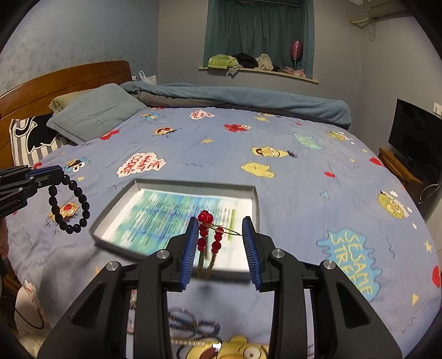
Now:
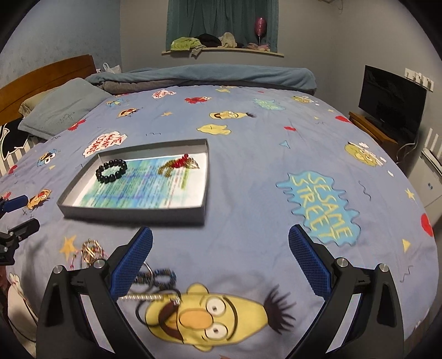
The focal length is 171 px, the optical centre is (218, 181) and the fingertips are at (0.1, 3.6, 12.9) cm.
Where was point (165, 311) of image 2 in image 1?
[206, 355]
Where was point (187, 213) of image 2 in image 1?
[235, 273]
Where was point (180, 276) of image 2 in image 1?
[224, 327]
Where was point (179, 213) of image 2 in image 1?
[227, 272]
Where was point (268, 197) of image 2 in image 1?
[309, 256]
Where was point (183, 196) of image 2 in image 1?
[230, 249]
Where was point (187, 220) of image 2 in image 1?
[234, 277]
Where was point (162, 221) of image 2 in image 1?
[208, 275]
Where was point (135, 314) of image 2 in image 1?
[175, 354]
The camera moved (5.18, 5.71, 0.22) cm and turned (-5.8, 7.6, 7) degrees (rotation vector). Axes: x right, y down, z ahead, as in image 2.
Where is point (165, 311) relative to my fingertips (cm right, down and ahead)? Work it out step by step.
In image 1: (206, 355)
Lens distortion: too large to triangulate
Estimated depth ≈ 14.3 cm
Right of the camera ≈ -5.9 cm
Down from the camera ≈ 14.7 cm
Offset = (right, down, depth) − fingertips = (-5.9, 14.7, 14.3) − (0.1, 3.6, 12.9) = (-6.0, 11.1, 1.4) cm
Is that point where the fingertips would close? no
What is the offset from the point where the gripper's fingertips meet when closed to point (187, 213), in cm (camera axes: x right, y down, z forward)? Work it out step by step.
In image 1: (235, 273)
Lens distortion: too large to triangulate
Estimated depth ≈ 21.1 cm
Right of the camera ≈ -4.0 cm
Down from the camera ≈ 4.0 cm
Offset = (right, down, depth) − fingertips = (-4.0, 4.0, 21.1) − (0.1, 3.6, 12.9) = (-4.1, 0.4, 8.2) cm
Is that point where the fingertips would close? no
